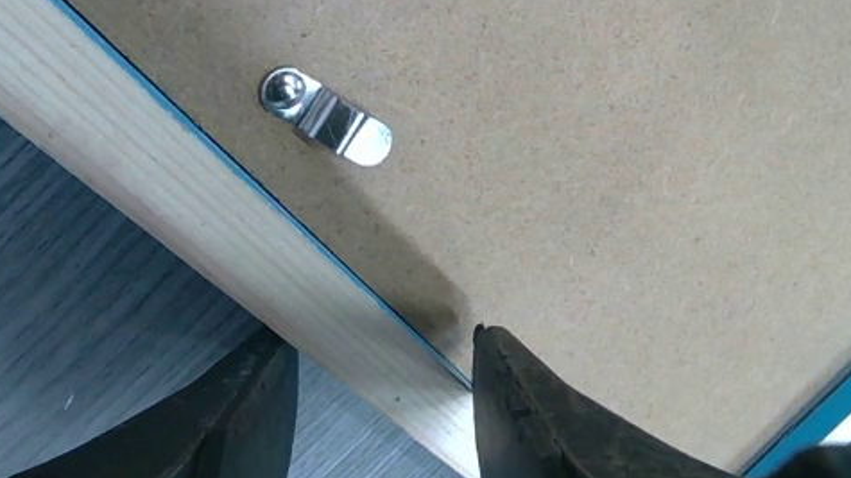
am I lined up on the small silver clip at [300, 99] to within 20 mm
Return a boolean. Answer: false
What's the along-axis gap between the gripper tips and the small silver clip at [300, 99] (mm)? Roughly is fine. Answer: 14
